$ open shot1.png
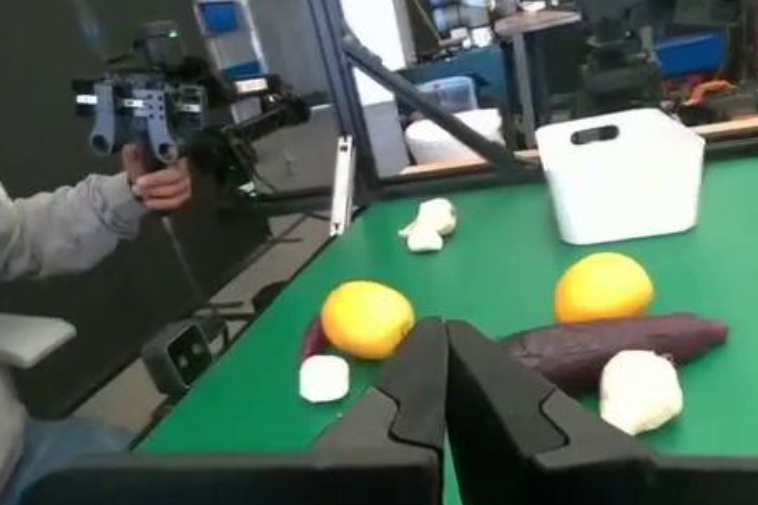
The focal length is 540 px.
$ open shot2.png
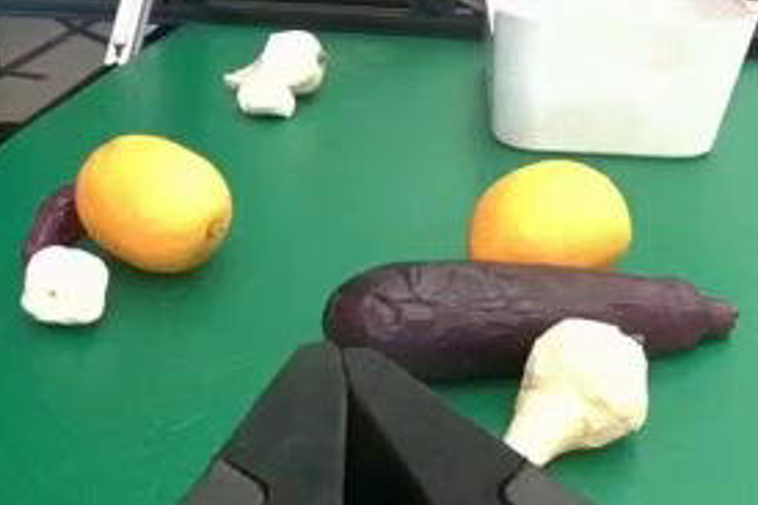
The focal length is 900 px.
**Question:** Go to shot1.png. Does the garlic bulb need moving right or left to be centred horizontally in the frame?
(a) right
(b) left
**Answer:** b

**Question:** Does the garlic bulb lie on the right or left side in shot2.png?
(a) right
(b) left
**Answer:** a

